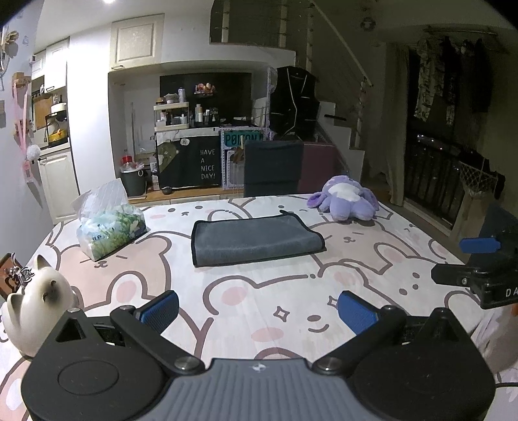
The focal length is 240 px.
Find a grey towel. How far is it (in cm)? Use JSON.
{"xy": [256, 241], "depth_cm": 56.4}
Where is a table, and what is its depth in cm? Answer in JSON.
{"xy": [372, 256], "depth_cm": 54.9}
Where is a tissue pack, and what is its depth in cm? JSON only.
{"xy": [108, 227], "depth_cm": 49.4}
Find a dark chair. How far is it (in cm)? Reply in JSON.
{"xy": [274, 168], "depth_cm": 143.4}
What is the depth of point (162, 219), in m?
0.676
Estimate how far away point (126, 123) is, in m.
2.060
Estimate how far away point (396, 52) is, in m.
2.061
